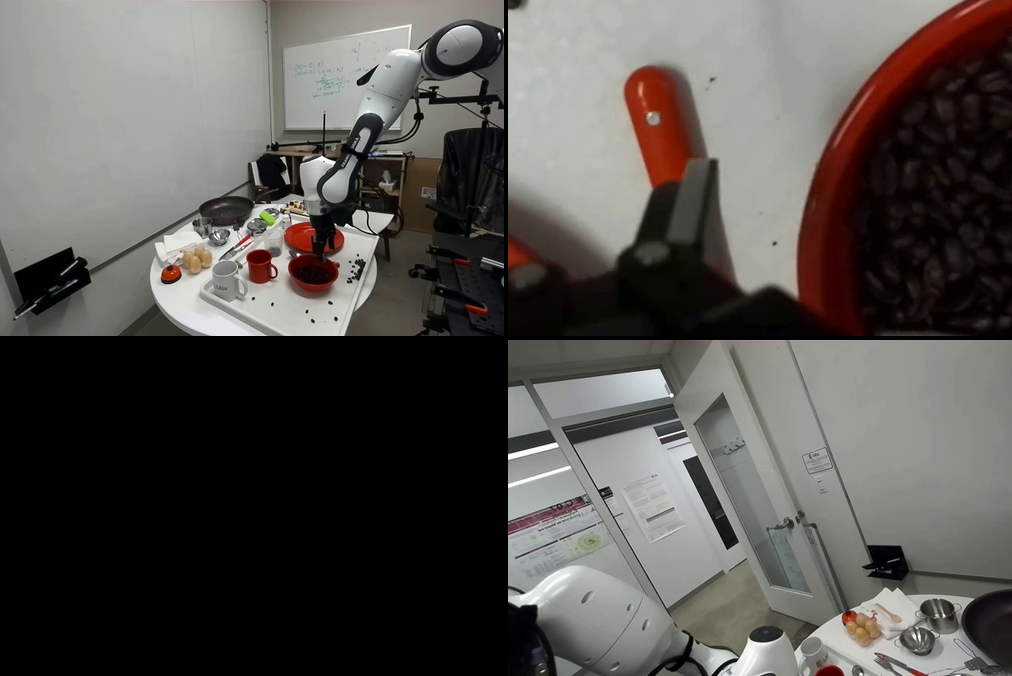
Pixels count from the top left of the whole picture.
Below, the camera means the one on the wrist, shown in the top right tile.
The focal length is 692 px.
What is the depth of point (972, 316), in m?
0.215
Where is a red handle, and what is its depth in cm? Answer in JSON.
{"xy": [661, 136], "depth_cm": 22.7}
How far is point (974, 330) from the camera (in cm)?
21.5
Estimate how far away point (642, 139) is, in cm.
22.9
